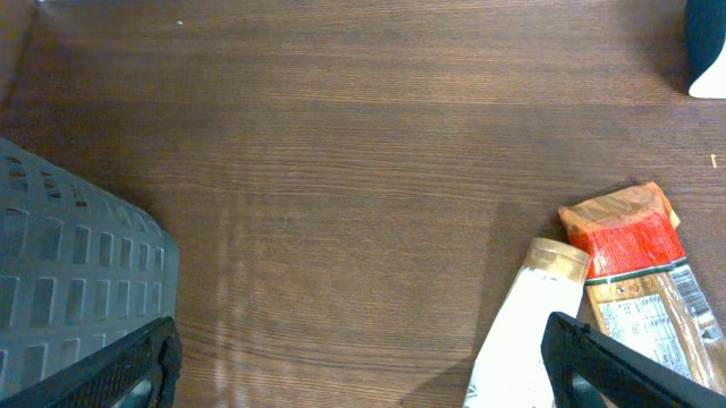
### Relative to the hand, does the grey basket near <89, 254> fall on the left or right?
Left.

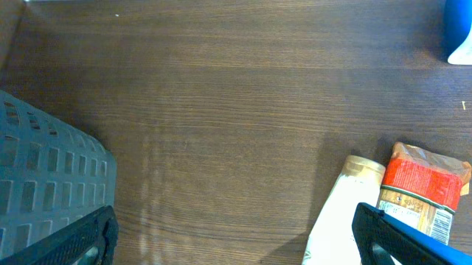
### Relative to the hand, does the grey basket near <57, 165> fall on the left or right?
Left.

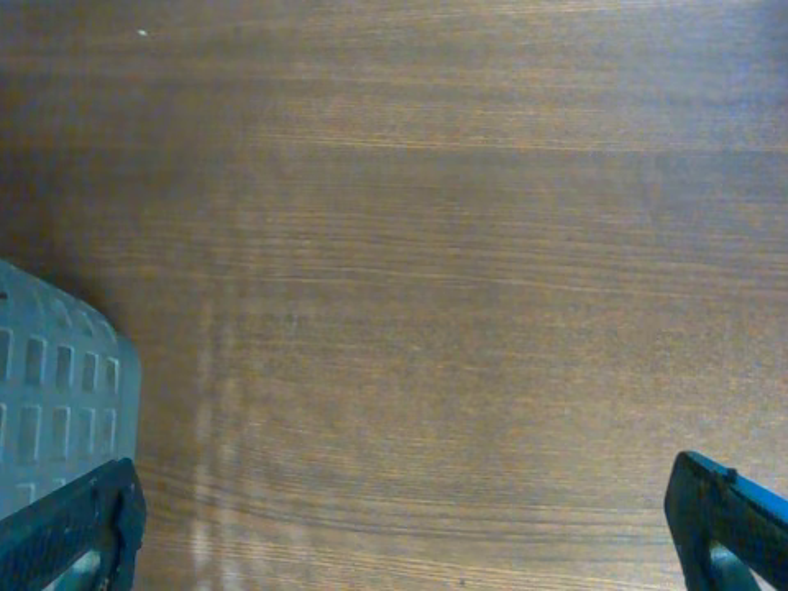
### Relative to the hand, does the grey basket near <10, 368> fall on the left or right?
Left.

